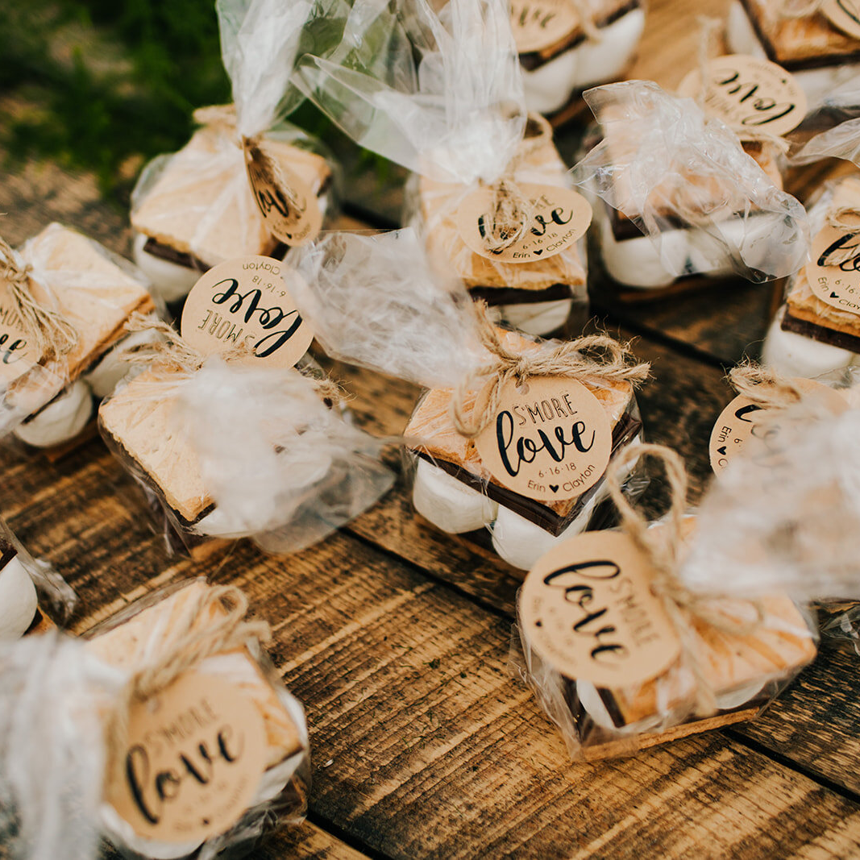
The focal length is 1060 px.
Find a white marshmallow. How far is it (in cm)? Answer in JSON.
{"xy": [530, 537], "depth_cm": 31.3}
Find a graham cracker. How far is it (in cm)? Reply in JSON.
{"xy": [217, 199], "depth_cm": 36.9}
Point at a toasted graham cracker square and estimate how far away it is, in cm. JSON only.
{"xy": [463, 447], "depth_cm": 30.9}
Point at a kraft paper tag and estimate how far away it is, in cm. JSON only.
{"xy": [190, 761], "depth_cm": 26.3}
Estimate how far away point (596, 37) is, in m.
0.402
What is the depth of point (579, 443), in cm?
30.4
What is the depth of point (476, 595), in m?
0.344
